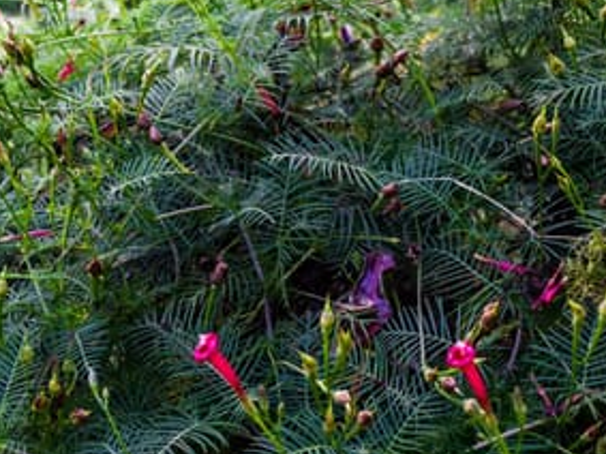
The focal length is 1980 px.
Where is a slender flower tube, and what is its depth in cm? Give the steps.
Pixel: (470, 371)
Edge pixels: (455, 343), (491, 412)
Apparent span = √((491 − 455)² + (412 − 343)²) = 78 px
Real span ≈ 3.1 cm
Depth = focal length × real span ÷ apparent span = 1980 × 3.1 ÷ 78 = 78.7 cm
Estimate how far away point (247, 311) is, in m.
0.950
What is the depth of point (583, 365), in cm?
85.9
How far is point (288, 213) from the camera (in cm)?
94.3
